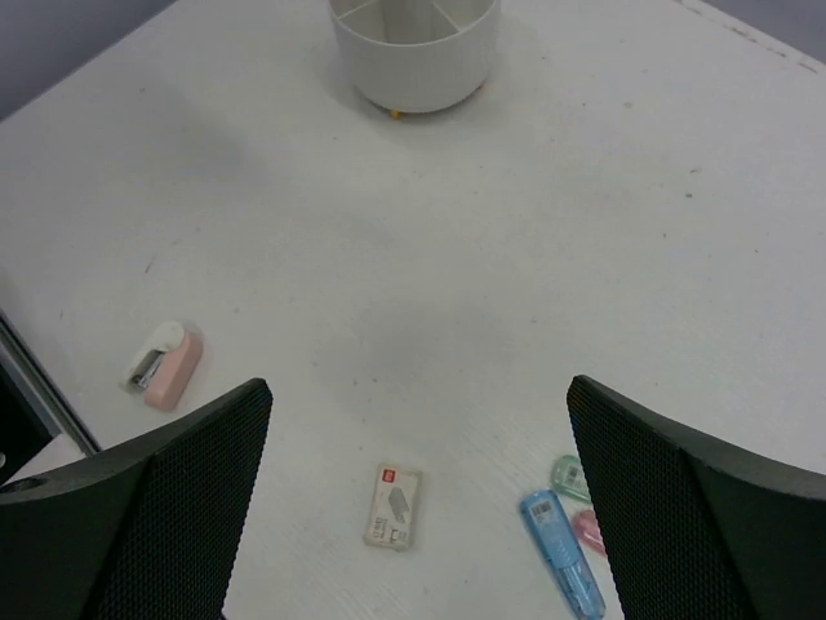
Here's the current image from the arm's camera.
**Determine the physical width of the small white box @ x=394, y=496. Use a full sentence.**
Edge to edge, the small white box @ x=394, y=496 spans 30 mm.

**What's the physical length of the small white box @ x=394, y=496? Use a full sentence.**
The span of the small white box @ x=394, y=496 along its longest direction is 53 mm.

**How far is the small white box @ x=394, y=496 from where the picture was taken? Use a full sentence.**
The camera depth at the small white box @ x=394, y=496 is 351 mm.

